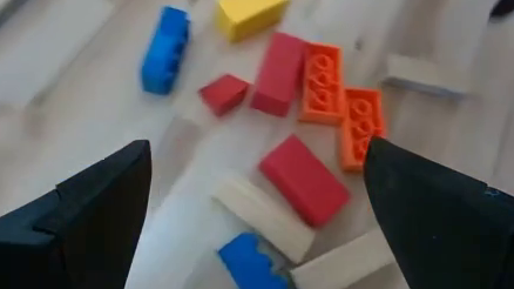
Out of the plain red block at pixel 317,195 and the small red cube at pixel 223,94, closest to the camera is the plain red block.
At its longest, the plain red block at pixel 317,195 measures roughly 6.1 cm.
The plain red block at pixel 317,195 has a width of 3.5 cm.
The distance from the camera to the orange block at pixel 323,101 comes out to 31.1 cm.
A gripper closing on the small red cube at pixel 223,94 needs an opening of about 3.5 cm.
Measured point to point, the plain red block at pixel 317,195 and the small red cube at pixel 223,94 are 10.4 cm apart.
